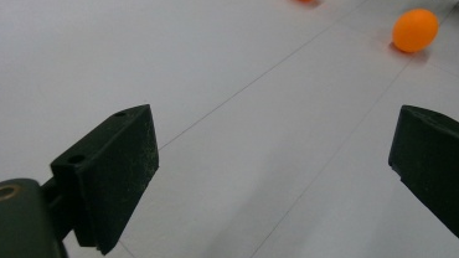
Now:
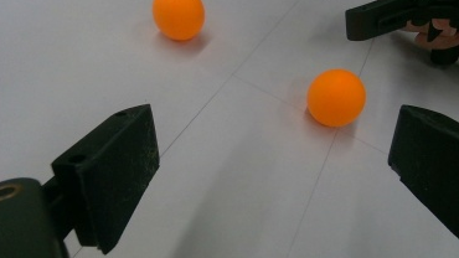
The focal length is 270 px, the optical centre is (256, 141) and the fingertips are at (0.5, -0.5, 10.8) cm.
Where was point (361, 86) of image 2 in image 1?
[436, 21]
